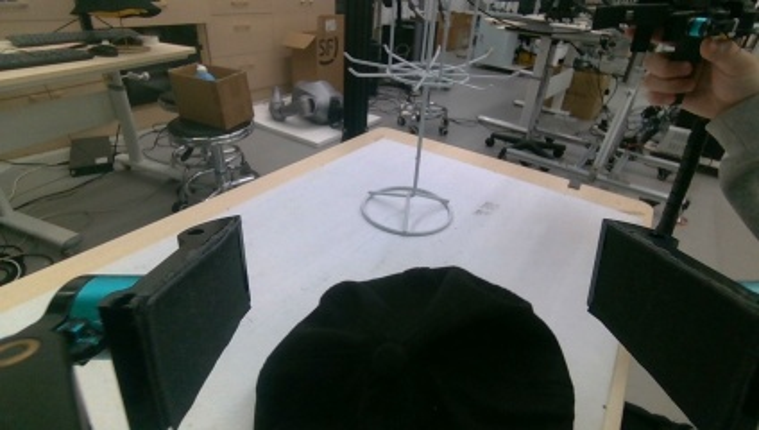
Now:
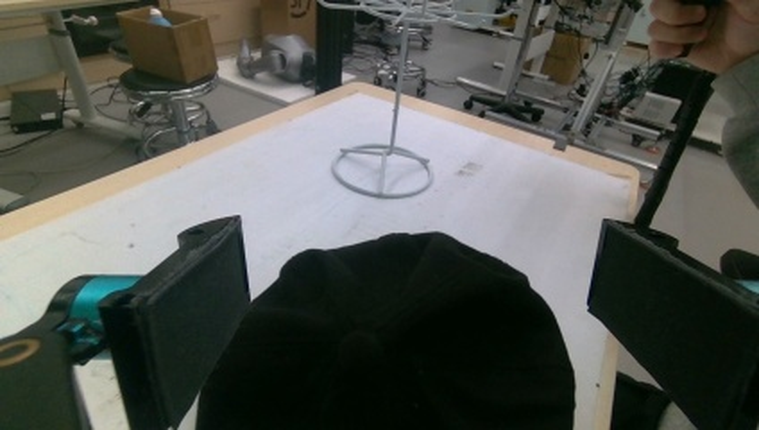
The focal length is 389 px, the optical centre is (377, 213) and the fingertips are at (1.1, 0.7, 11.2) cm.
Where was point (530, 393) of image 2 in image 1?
[533, 404]
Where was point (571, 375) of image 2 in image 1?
[571, 391]
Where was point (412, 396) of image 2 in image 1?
[431, 402]
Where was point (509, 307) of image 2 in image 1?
[514, 330]
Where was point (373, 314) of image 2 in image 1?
[399, 334]
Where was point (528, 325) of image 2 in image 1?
[533, 346]
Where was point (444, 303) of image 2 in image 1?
[458, 326]
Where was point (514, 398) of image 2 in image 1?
[519, 407]
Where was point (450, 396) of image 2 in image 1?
[464, 404]
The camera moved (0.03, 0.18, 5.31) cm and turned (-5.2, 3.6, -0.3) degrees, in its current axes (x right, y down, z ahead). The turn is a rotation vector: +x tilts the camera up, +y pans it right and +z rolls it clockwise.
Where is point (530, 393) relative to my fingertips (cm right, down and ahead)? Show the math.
In image 1: (533, 404)
Lens distortion: small
Corrected for the turn = (533, 404) rotated by (5.2, -3.6, 0.3) degrees = (499, 359)
Parallax in y = 359 − 393 = -34 px
Pixels from centre = 359 − 213 = 146 px
Depth = (focal length × move down − pixels from centre × move ahead) ÷ parallax = (389 × 0.18 − 146 × 5.31) ÷ (-34) = (70.02 − 775.26) ÷ (-34) = -705.24 ÷ (-34) = 20.7 cm
Right of the camera = (x − centre x) × depth ÷ focal length = (530 − 377) × 20.7 ÷ 389 = 8.1 cm
Down from the camera = (y − centre y) × depth ÷ focal length = (393 − 213) × 20.7 ÷ 389 = 9.6 cm
From the fingertips = (right, down, depth) − fingertips = (8.1, 9.6, 20.7) − (1.1, 0.7, 11.2) = (7.0, 8.9, 9.5) cm
Is that point where the fingertips would close? no
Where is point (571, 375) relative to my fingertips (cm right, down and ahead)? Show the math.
In image 1: (571, 391)
Lens distortion: small
Corrected for the turn = (571, 391) rotated by (5.2, -3.6, 0.3) degrees = (534, 347)
Parallax in x = 534 − 571 = -37 px
Pixels from centre = 534 − 377 = 157 px
Depth = (focal length × move right − pixels from centre × move ahead) ÷ parallax = (389 × 0.03 − 157 × 5.31) ÷ (-37) = (11.67 − 833.67) ÷ (-37) = -822 ÷ (-37) = 22.2 cm
Right of the camera = (x − centre x) × depth ÷ focal length = (571 − 377) × 22.2 ÷ 389 = 11.1 cm
Down from the camera = (y − centre y) × depth ÷ focal length = (375 − 213) × 22.2 ÷ 389 = 9.2 cm
From the fingertips = (right, down, depth) − fingertips = (11.1, 9.2, 22.2) − (1.1, 0.7, 11.2) = (10.0, 8.5, 11.0) cm
Is that point where the fingertips would close? no
